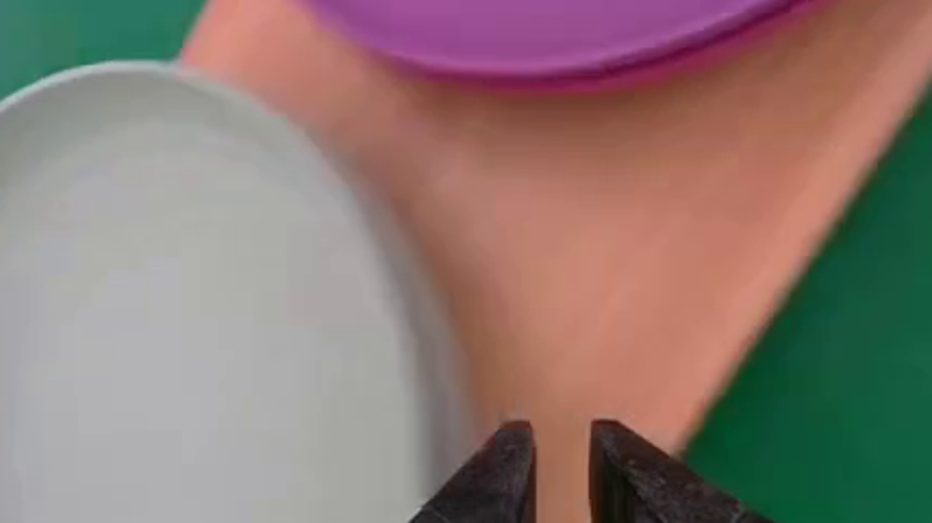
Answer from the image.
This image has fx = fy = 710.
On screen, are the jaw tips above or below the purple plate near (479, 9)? Below.
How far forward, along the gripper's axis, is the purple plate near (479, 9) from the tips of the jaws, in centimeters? 8.7
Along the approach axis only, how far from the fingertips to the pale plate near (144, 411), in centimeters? 4.9
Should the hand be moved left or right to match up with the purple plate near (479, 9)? left
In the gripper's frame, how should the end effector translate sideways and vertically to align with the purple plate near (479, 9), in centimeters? left 1.6, up 7.3
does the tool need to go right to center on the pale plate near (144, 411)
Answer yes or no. No.
